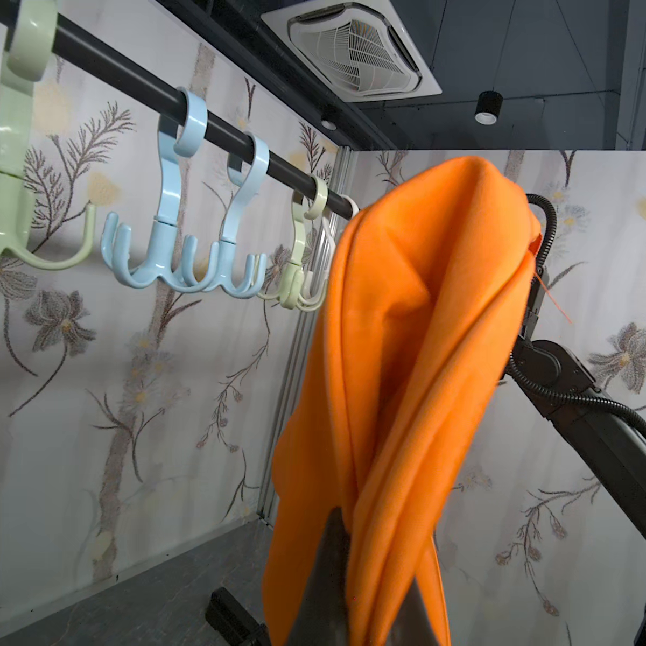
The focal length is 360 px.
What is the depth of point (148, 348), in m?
0.66
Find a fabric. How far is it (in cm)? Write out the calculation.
Location: (449, 326)
Edges: (348, 610), (449, 161)
Size in pixels = sqrt((449 - 348)**2 + (610 - 161)**2) = 460 px
Real size ~ 9.7 cm
Distance from the camera = focal length * real size / size in pixels = 360 * 9.7 / 460 = 7.6 cm
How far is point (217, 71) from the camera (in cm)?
66.7
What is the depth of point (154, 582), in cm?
66.2
